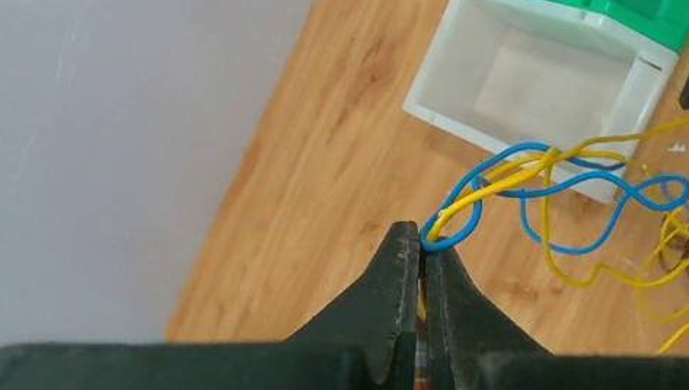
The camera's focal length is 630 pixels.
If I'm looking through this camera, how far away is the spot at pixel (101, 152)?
70.1 cm
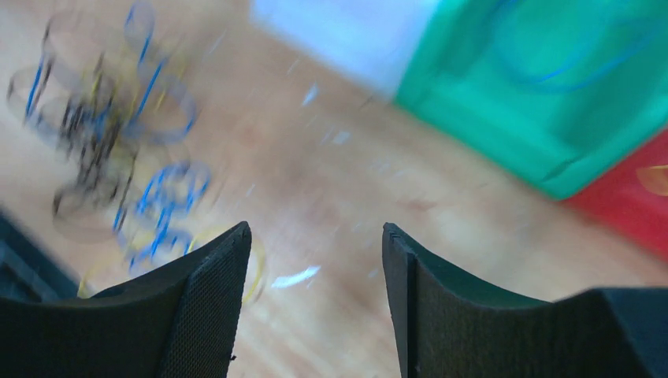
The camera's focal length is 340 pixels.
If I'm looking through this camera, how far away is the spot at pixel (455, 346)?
6.3 cm
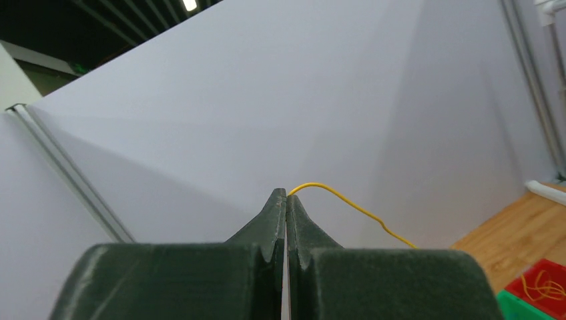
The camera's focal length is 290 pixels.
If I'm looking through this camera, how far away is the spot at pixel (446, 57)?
80.4 cm
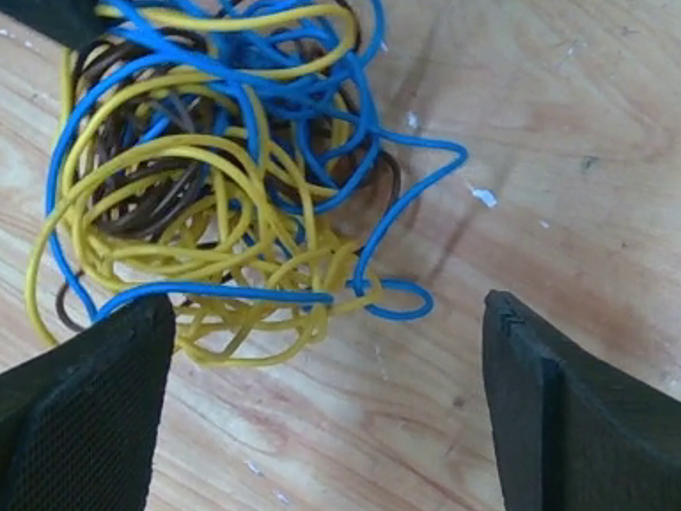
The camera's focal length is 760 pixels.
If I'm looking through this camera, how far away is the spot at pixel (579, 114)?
17.8 cm
